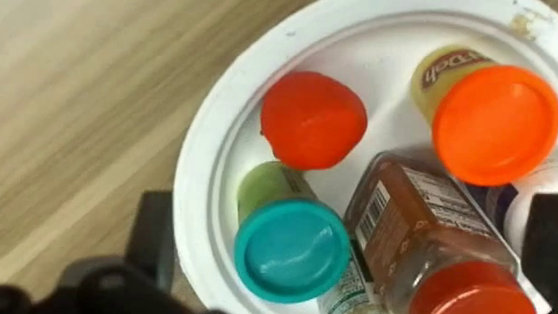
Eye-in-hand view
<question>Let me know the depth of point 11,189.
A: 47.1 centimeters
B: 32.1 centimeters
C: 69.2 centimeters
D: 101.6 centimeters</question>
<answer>B</answer>
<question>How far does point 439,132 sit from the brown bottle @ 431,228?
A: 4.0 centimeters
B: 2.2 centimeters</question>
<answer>A</answer>
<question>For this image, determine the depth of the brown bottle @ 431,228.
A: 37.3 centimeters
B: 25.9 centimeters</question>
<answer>B</answer>
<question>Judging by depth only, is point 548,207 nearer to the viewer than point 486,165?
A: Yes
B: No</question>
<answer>A</answer>
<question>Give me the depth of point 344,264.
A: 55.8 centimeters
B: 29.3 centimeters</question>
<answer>B</answer>
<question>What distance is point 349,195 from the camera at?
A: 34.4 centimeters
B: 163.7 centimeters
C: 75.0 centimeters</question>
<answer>A</answer>
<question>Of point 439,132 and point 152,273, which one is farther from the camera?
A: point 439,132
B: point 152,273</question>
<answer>A</answer>
